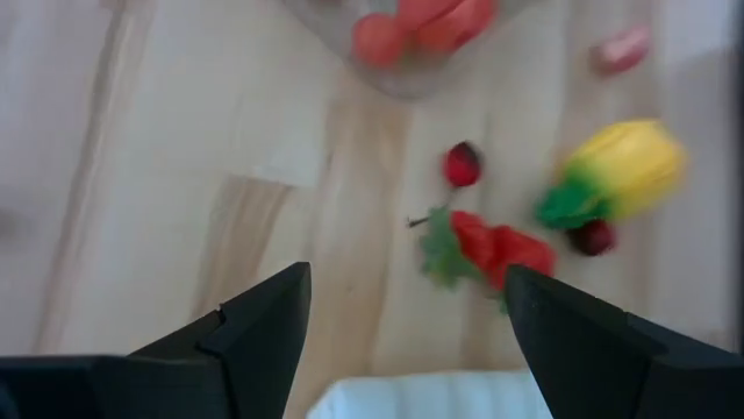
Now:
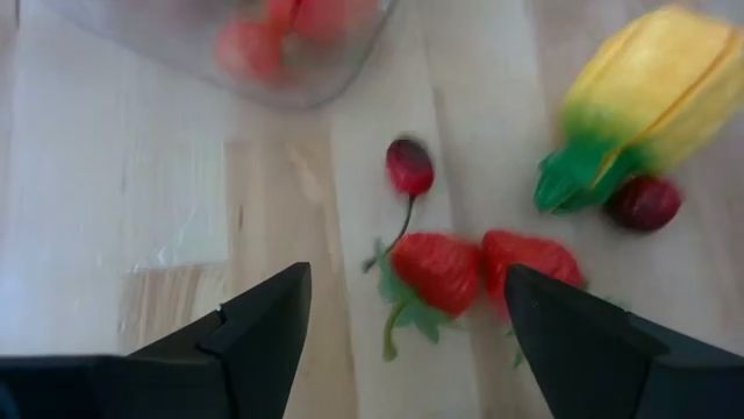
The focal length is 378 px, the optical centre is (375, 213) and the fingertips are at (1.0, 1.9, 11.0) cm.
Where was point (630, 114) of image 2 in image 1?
[612, 179]
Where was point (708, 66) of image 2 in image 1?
[661, 168]
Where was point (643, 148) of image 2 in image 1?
[610, 202]
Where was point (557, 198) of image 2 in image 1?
[550, 217]
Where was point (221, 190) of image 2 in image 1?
[319, 135]
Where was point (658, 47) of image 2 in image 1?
[639, 144]
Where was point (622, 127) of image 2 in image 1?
[604, 185]
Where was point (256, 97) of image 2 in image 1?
[365, 76]
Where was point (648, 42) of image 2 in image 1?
[635, 138]
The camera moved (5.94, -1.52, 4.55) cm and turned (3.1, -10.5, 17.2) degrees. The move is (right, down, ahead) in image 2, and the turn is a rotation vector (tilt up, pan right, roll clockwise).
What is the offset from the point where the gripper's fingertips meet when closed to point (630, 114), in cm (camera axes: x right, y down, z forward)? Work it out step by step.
In image 1: (612, 179)
Lens distortion: small
Corrected for the turn = (612, 179) rotated by (-3.1, 10.5, -17.2) degrees = (697, 107)
Parallax in x = 697 - 630 = 67 px
Pixels from centre = 697 - 375 = 322 px
Depth = (focal length * move right - pixels from centre * move ahead) / parallax = (378 * 5.94 - 322 * 4.55) / 67 = (2245.32 - 1465.1) / 67 = 780.22 / 67 = 11.6 cm
Right of the camera ≈ 8.0 cm
Down from the camera ≈ -3.1 cm
Offset = (right, down, depth) - fingertips = (8.0, -3.1, 11.6) - (1.0, 1.9, 11.0) = (7.0, -5.0, 0.6) cm
If I closed now, would that point be between the fingertips? no
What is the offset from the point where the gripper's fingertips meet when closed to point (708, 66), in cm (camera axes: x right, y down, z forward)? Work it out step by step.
In image 1: (661, 168)
Lens distortion: small
Corrected for the turn = (661, 168) rotated by (-3.1, 10.5, -17.2) degrees = (754, 75)
Parallax in x = 754 - 708 = 46 px
Pixels from centre = 754 - 375 = 379 px
Depth = (focal length * move right - pixels from centre * move ahead) / parallax = (378 * 5.94 - 379 * 4.55) / 46 = (2245.32 - 1724.45) / 46 = 520.87 / 46 = 11.3 cm
Right of the camera ≈ 10.1 cm
Down from the camera ≈ -4.4 cm
Offset = (right, down, depth) - fingertips = (10.1, -4.4, 11.3) - (1.0, 1.9, 11.0) = (9.1, -6.3, 0.3) cm
If I closed now, would that point be between the fingertips? no
